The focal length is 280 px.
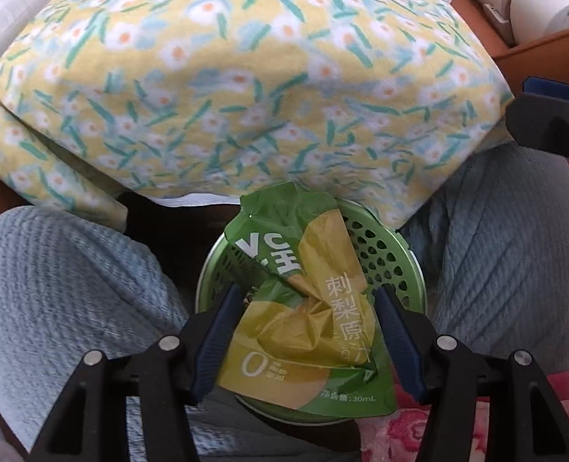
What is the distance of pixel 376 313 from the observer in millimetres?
106

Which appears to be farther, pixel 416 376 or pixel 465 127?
pixel 465 127

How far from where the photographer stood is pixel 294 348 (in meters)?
0.10

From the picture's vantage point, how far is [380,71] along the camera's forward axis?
130mm

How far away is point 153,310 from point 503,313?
0.27 meters

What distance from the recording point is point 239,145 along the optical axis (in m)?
0.20

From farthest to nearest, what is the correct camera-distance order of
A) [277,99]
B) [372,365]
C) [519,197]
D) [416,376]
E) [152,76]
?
[519,197]
[277,99]
[152,76]
[372,365]
[416,376]

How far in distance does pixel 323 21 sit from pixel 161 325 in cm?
20.8

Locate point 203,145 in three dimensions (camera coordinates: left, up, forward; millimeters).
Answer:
(62, 64, 193)

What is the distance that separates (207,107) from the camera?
0.15m

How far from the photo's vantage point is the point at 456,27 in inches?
5.68

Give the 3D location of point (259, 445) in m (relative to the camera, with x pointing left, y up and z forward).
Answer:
(0.021, -0.147, 0.146)

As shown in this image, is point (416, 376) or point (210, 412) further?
point (210, 412)

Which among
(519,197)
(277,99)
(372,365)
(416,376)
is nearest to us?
(416,376)

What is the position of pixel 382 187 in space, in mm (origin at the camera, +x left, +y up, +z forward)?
(-99, 44, 264)

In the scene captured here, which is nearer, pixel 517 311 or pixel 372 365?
pixel 372 365

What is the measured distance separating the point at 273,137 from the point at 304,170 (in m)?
0.06

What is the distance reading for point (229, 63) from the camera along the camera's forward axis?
0.12 m

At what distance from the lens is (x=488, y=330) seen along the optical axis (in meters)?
0.17

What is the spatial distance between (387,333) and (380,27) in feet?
0.52

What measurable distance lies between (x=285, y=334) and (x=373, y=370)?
39 mm

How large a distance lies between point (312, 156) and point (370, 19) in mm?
121

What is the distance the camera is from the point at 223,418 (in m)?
0.14
